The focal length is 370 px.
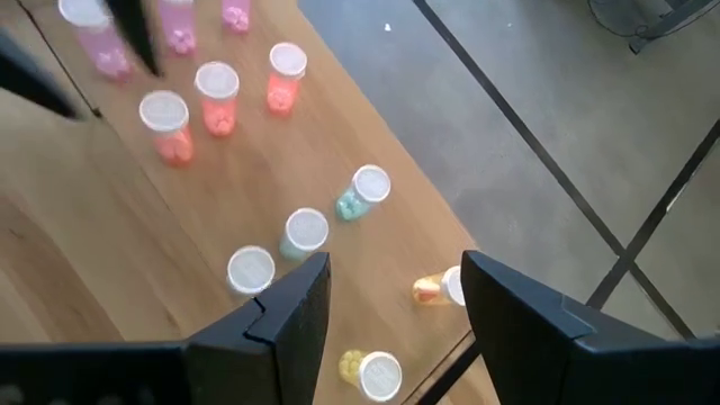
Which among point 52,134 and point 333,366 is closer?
point 333,366

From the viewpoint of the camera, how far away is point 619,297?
5.581ft

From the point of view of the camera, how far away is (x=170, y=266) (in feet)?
1.253

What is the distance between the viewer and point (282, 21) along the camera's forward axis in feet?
1.143

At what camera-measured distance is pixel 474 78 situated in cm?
179.1

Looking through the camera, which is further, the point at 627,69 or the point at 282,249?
the point at 627,69

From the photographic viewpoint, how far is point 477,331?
0.311 feet

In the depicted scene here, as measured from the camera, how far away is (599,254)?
1735 millimetres

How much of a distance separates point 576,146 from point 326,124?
195.7 cm

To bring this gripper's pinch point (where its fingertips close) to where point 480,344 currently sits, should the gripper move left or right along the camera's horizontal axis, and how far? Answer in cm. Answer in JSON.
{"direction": "right", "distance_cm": 1.9}

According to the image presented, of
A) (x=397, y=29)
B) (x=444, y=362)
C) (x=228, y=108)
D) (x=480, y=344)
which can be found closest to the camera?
(x=480, y=344)

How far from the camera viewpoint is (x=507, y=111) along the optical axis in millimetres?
1805

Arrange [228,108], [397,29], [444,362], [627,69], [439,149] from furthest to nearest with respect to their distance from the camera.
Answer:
[627,69] → [397,29] → [439,149] → [444,362] → [228,108]

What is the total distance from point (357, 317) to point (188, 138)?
180mm

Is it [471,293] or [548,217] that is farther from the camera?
[548,217]

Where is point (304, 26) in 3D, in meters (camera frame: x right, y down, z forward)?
(-0.061, -0.173, 0.355)

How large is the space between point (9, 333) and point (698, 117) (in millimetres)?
3325

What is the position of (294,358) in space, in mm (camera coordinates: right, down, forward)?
(-14, 29, 68)

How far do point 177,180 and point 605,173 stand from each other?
2180mm

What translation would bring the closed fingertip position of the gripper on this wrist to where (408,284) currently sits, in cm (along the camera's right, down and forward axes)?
(2.5, 5.0, 19.8)

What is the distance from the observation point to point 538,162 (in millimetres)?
1772

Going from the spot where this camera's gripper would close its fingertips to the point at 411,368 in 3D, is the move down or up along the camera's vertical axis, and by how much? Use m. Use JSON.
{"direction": "down", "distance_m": 0.111}

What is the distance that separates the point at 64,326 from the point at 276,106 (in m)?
0.287

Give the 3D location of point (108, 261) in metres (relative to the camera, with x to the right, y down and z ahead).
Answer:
(-0.261, 0.059, 0.364)

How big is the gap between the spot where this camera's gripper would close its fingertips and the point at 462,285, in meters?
0.018

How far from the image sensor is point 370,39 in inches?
64.77

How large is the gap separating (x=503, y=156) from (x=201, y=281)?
1.576 metres
